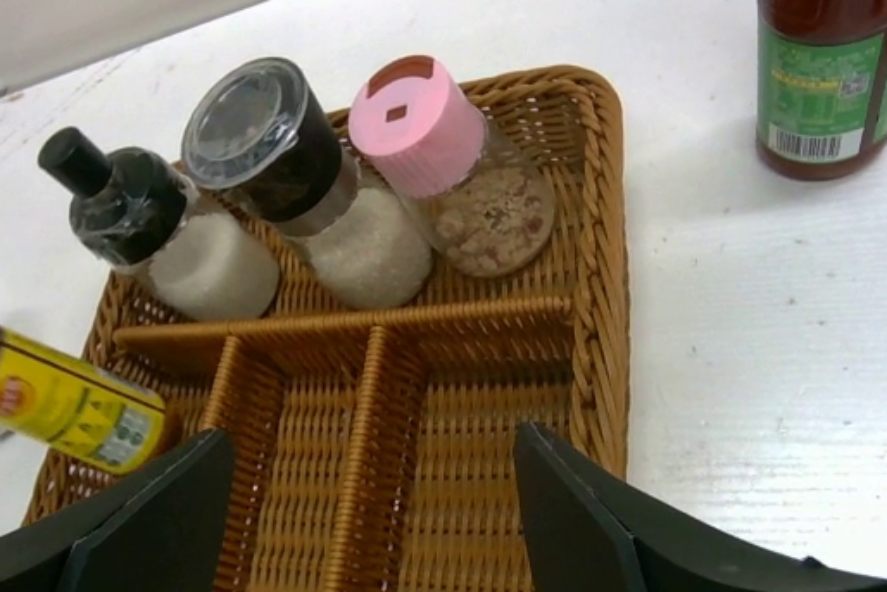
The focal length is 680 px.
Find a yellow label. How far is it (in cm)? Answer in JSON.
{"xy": [44, 394], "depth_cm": 27.8}
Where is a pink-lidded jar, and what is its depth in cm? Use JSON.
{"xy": [485, 204], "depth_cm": 29.7}
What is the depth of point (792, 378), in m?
0.273
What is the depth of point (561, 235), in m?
0.338
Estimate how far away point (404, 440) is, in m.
0.312
